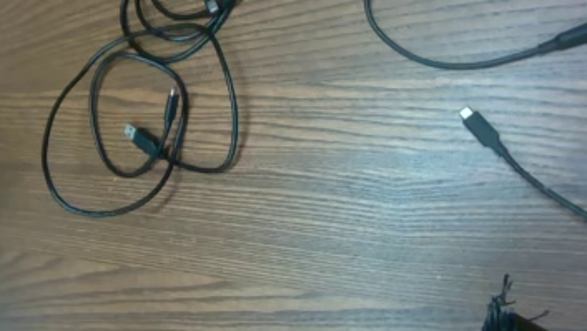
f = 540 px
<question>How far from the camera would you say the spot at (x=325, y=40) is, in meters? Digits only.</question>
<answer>0.431</answer>
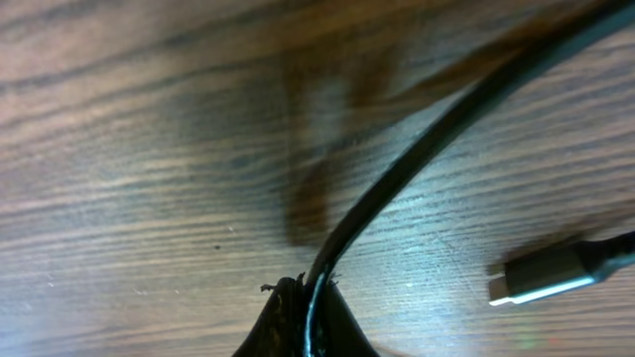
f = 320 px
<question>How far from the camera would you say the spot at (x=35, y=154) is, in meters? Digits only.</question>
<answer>0.085</answer>
